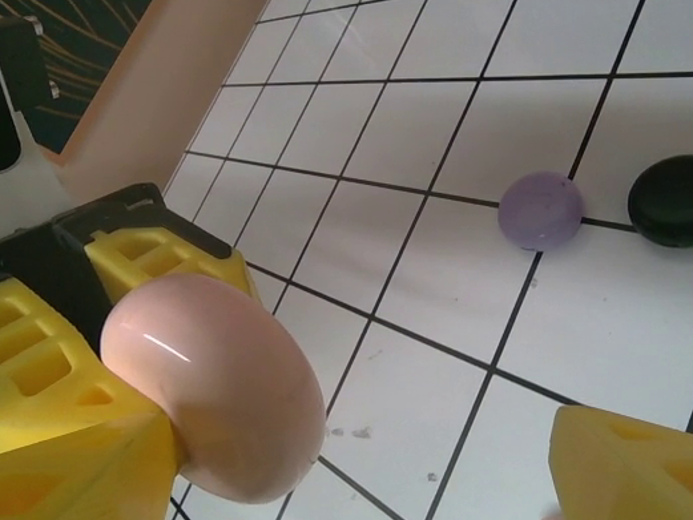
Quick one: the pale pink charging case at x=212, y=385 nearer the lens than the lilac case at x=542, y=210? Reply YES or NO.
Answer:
YES.
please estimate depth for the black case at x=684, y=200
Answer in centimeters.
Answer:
Approximately 25.3 centimeters.
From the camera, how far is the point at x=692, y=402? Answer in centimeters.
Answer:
Approximately 23.8 centimeters.
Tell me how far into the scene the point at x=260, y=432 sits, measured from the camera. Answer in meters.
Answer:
Approximately 0.088 meters.
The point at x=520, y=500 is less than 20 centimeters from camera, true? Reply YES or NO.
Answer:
NO.
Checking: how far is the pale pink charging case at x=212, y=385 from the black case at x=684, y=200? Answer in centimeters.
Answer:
Approximately 25.6 centimeters.
